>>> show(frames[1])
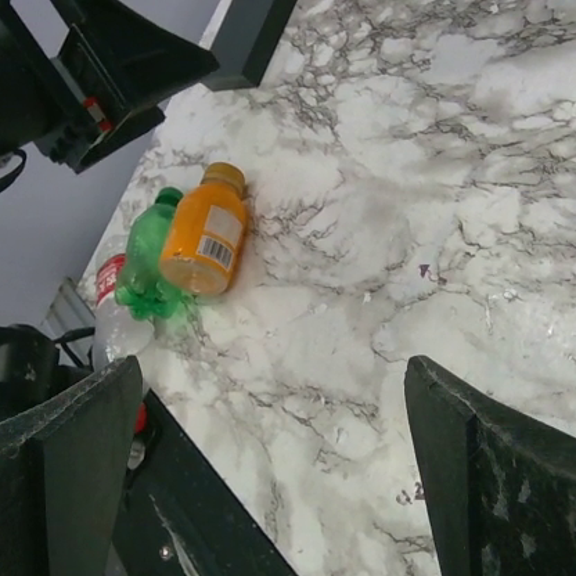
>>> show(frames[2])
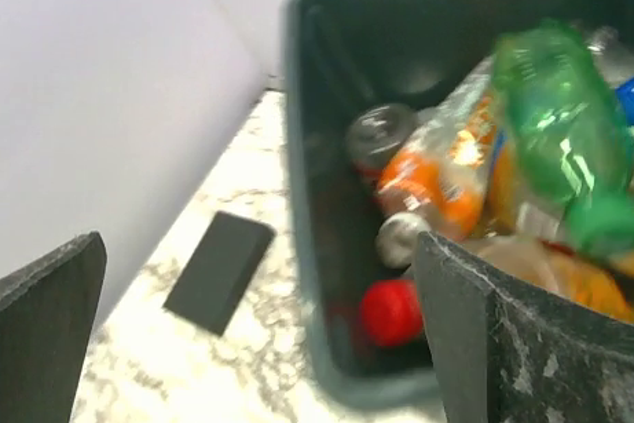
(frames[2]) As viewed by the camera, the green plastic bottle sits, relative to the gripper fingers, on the right.
